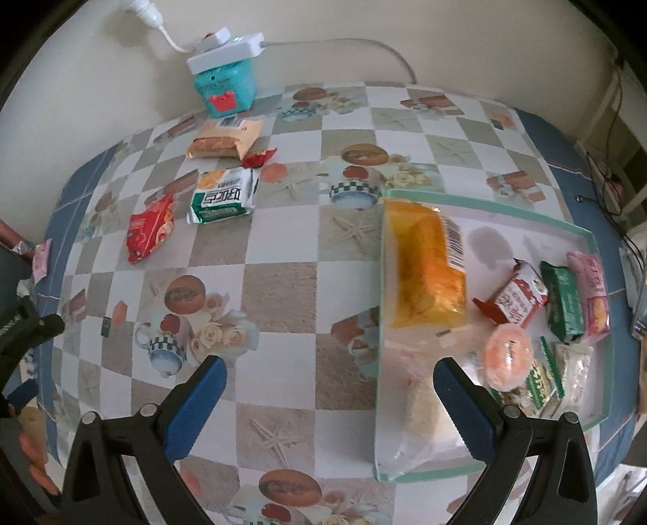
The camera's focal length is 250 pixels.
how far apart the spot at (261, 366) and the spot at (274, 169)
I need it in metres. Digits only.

0.206

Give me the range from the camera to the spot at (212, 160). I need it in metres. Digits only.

0.269

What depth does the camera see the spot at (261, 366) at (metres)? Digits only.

0.188

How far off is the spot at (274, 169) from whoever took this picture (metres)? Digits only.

0.252

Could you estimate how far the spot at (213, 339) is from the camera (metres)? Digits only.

0.197

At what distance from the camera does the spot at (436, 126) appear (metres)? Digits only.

0.266

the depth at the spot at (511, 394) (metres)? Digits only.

0.143

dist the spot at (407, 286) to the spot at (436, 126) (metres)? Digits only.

0.257

